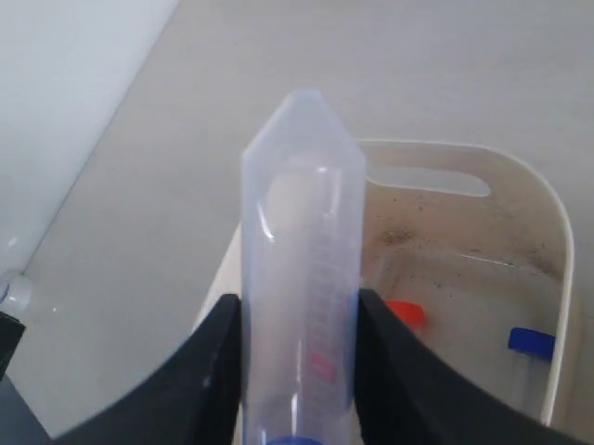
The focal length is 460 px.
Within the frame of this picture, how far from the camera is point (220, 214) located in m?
0.51

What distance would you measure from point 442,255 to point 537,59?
18.7 cm

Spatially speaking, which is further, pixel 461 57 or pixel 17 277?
pixel 17 277

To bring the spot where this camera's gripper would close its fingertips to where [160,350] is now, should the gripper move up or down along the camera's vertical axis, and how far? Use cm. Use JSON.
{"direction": "down", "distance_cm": 11.9}

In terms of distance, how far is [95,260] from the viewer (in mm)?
606

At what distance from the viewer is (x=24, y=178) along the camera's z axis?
2.241ft

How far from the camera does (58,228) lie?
702mm

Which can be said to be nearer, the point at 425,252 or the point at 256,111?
the point at 425,252

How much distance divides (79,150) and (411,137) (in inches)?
21.42

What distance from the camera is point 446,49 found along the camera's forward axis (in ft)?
1.45

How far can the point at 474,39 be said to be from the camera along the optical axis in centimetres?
43.0

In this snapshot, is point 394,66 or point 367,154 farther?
point 394,66

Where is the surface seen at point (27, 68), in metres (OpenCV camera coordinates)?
(-0.376, -0.189, 0.647)

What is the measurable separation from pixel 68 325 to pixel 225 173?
278mm

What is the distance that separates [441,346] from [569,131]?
7.26 inches

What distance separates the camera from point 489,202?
0.821ft

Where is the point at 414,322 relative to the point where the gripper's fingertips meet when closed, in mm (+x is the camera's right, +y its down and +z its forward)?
(84, 52, 204)

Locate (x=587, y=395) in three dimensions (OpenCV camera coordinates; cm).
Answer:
(16.8, 11.1, 26.4)

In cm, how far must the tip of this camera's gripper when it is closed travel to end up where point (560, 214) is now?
13.1

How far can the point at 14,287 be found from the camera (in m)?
0.66

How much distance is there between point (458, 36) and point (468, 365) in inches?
11.95

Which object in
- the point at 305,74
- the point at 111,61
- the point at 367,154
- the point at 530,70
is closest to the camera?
the point at 367,154

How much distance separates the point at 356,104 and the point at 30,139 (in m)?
0.49

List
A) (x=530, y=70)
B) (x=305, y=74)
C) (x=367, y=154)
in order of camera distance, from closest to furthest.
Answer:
(x=367, y=154), (x=530, y=70), (x=305, y=74)

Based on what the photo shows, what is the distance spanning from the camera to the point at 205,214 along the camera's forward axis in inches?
20.64

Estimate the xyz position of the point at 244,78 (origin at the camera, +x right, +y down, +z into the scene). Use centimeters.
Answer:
(-6.8, -16.6, 60.9)

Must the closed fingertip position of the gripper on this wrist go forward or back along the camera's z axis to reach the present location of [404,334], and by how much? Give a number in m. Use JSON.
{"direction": "back", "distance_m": 0.028}
